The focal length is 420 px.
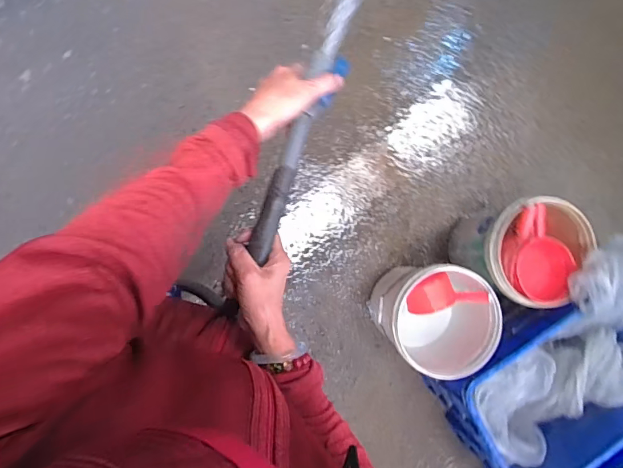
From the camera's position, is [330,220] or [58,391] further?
[330,220]

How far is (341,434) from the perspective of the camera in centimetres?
43.3

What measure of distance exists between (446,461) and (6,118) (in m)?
1.988

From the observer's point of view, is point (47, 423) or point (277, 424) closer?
point (47, 423)

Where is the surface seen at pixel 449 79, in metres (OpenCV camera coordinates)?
(0.516, -0.577, 1.568)

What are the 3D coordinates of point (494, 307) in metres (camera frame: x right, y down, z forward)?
(0.539, 0.216, 1.233)

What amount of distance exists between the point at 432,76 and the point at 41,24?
1336mm

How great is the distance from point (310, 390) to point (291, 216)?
106.8cm

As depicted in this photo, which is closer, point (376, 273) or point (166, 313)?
point (166, 313)

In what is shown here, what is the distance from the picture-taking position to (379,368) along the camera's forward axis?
155.5 cm

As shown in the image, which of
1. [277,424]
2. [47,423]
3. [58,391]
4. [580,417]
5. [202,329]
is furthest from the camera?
[580,417]

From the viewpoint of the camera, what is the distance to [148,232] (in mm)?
339

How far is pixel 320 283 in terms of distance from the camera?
1.505 m

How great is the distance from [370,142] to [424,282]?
0.562 meters

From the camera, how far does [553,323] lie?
127.1 cm

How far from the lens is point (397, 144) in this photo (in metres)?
1.532

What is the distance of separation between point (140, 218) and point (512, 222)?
1155mm

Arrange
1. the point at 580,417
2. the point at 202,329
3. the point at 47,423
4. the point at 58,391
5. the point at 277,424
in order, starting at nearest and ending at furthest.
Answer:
the point at 47,423
the point at 58,391
the point at 277,424
the point at 202,329
the point at 580,417

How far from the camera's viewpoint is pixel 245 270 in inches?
16.88

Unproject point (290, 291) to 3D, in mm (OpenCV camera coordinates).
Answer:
(-75, 203, 1471)

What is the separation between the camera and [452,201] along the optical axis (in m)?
1.591

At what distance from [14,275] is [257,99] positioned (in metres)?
0.260

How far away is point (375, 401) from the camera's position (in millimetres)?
1558
